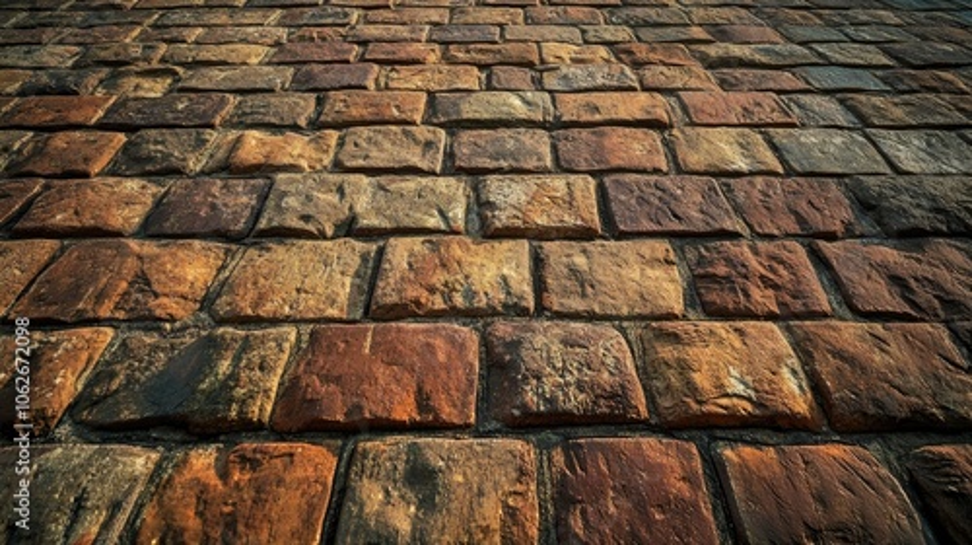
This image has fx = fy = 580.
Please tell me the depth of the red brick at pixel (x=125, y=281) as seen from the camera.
Somewhere near 0.649 m.
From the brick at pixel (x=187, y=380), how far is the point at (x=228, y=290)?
They're about 0.116 m apart.
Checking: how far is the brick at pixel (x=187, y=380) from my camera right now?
About 0.558 m.
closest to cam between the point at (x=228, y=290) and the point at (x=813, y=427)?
The point at (x=813, y=427) is closer.
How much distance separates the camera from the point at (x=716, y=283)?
It's 0.651 m away.
